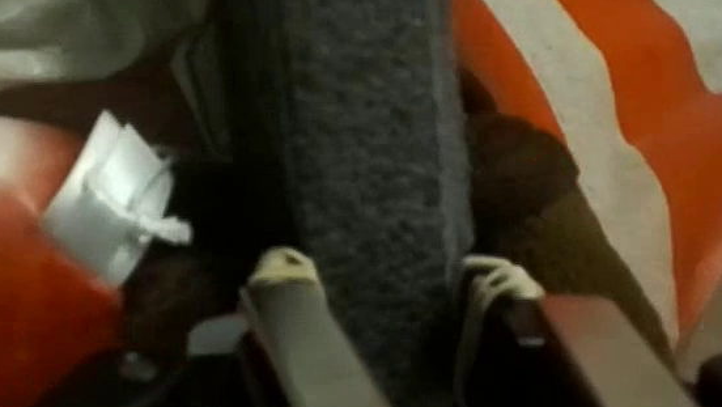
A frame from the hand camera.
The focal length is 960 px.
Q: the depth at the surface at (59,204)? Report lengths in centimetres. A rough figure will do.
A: In camera coordinates, the surface at (59,204) has a depth of 16 centimetres.
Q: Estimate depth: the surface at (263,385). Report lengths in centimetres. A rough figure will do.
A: The surface at (263,385) appears at a camera distance of 12 centimetres.
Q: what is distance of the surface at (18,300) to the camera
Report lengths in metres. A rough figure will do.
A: Along the camera's viewing axis, the surface at (18,300) is 0.16 metres out.
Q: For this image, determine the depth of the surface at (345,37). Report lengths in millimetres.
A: The camera is separated from the surface at (345,37) by 147 millimetres.
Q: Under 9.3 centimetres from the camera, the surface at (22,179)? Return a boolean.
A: False
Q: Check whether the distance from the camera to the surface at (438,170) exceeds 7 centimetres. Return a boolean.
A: True
